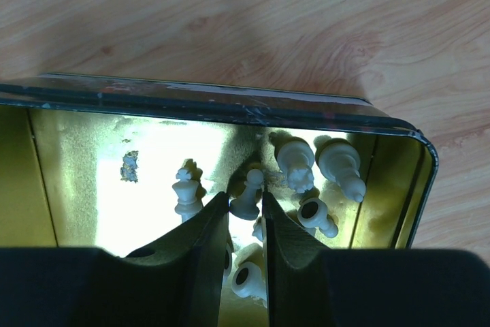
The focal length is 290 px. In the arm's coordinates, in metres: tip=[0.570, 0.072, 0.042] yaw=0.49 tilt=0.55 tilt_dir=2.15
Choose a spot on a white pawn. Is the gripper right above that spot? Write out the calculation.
White pawn: at (243, 209)
Spot straight below the gripper: (244, 200)
Error right in the image ≈ 0.000 m
Error up in the image ≈ -0.004 m
Image right, in the arm's axes = (cos(yaw), sin(yaw)) = (cos(0.49), sin(0.49)) = (0.882, 0.471)
Image up, in the arm's axes = (-sin(yaw), cos(yaw)) = (-0.471, 0.882)
Move = error right × image right + error up × image up = 0.000 × (0.882, 0.471) + (-0.004) × (-0.471, 0.882) = (0.002, -0.004) m
Goal = tip + move = (0.570, 0.072) + (0.002, -0.004) = (0.572, 0.068) m
Distance to move = √(0.002² + (-0.004)²) = 0.004 m
Lined up (within 0.02 m)? 0.004 < 0.02, so yes
